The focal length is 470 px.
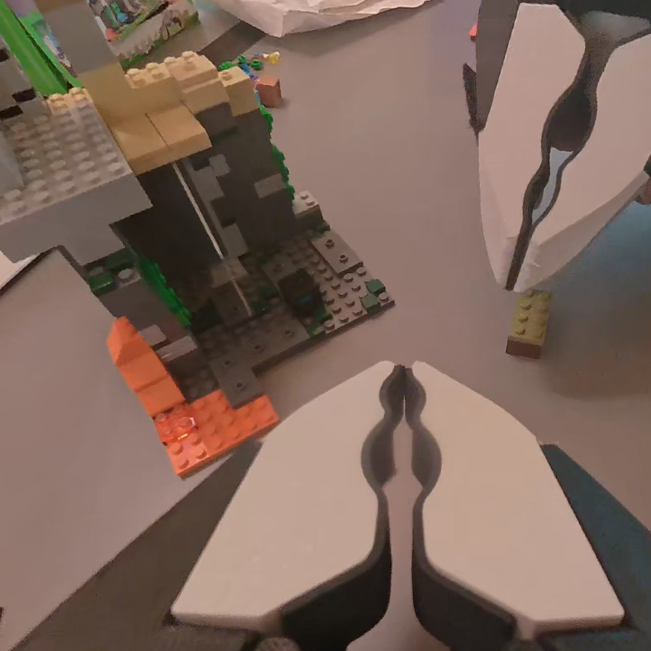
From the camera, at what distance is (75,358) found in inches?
10.69

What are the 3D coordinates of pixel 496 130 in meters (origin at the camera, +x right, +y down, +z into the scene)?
(0.063, -0.068, 0.173)

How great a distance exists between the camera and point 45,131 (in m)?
0.210

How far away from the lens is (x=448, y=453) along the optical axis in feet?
0.284

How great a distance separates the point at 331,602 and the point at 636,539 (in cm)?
4.9

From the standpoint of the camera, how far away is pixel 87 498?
0.211 m

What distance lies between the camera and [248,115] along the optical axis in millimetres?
251

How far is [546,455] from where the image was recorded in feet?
0.274

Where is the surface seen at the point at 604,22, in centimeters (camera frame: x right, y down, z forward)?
(10.3, -10.8, 17.5)

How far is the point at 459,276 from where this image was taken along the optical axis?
10.01 inches

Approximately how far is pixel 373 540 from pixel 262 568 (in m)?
0.017

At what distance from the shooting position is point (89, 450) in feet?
0.749

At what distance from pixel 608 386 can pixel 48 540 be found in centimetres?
24.5

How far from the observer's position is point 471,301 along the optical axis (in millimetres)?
241

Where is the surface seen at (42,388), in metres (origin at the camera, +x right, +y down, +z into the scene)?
(-0.137, 0.036, 0.262)

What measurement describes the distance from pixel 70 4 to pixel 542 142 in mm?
174
